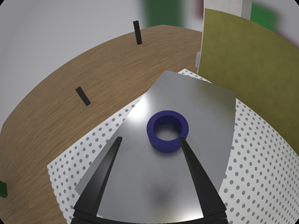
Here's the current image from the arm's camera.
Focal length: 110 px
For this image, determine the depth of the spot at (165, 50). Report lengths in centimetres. about 231.8 cm
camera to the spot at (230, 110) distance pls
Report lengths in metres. about 0.349 m
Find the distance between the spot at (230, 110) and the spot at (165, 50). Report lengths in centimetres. about 241.0 cm
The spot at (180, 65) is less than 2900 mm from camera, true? yes
